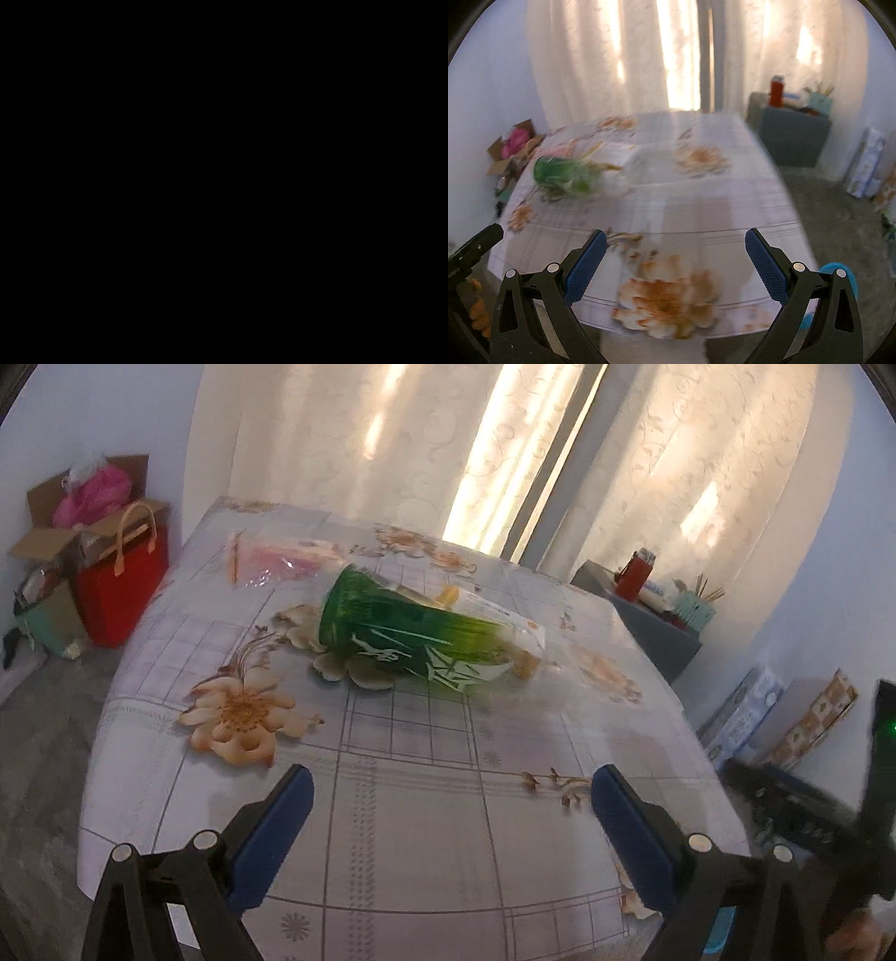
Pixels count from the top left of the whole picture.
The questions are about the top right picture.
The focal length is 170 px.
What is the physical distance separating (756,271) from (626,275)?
16.8 centimetres

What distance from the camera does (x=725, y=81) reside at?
3.053ft

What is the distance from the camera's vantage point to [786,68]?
87.6cm

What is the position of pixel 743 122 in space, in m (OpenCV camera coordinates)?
(0.197, -0.193, 0.472)

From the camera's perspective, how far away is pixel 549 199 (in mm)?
293

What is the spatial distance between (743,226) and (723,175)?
4.55 inches

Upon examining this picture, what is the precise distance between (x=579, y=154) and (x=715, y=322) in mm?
460

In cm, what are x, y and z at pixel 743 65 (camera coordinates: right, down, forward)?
(42.3, -78.9, 86.9)

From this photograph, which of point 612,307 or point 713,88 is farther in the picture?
point 713,88

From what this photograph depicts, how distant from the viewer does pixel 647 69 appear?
912mm

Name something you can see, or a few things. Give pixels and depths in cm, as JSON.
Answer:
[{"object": "grey cabinet", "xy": [792, 140], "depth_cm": 93.7}]

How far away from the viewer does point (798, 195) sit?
0.87 meters

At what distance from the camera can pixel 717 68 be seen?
867 millimetres

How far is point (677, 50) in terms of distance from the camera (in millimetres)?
831

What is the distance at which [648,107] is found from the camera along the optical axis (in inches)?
43.30

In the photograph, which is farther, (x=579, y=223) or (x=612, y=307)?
(x=579, y=223)

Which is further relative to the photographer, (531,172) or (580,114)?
(580,114)

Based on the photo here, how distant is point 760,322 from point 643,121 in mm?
548
